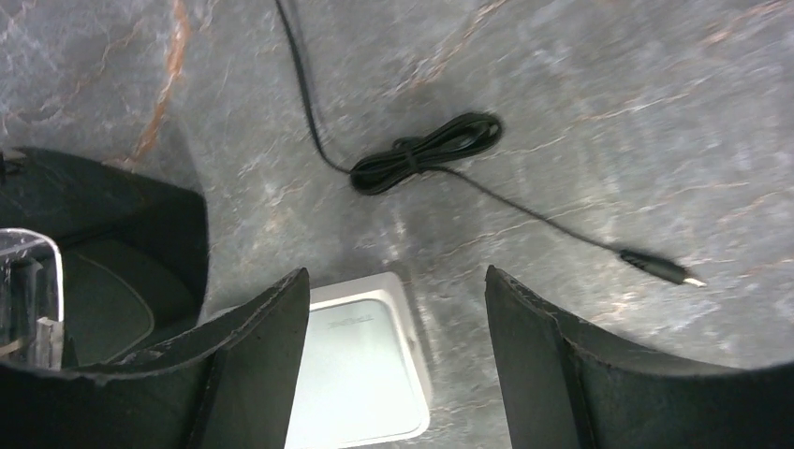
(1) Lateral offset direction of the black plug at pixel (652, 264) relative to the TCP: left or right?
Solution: Right
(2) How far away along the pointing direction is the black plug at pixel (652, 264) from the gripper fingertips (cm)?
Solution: 1.1 cm
